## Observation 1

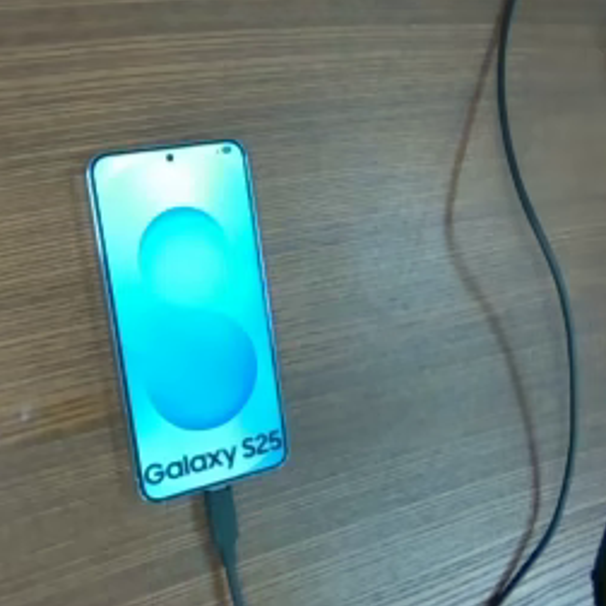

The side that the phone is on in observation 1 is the left.
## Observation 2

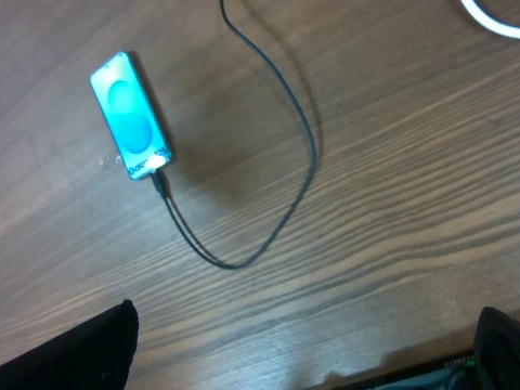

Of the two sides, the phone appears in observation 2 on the left.
